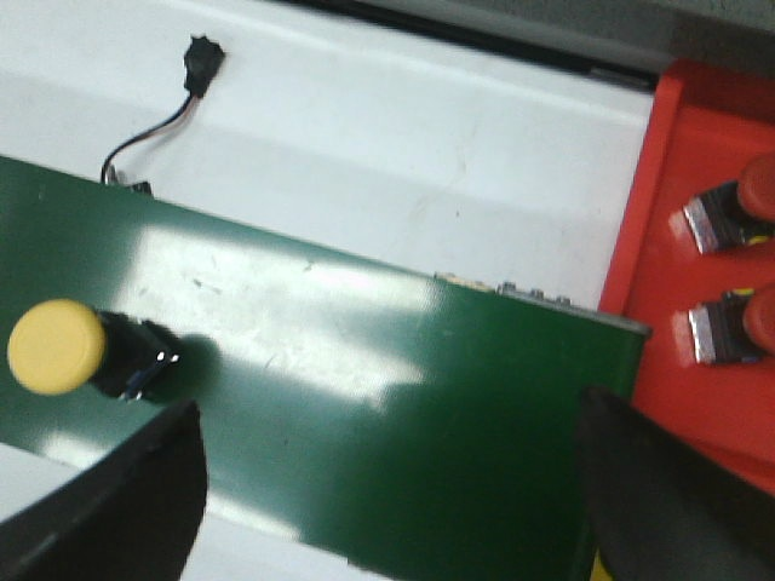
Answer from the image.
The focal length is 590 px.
Input: The red tray @ column 711, row 121, left or right of the fingertips, and how much?
Output: 210 mm right
Input: The red button @ column 748, row 199, left or right of the fingertips, and how much?
Output: 183 mm right
Input: The red tray @ column 711, row 121 — depth?
Output: 386 mm
Input: Do the fingers need to come up or go down in the wrist cam's view to aim at the red tray @ column 711, row 121?
Output: Up
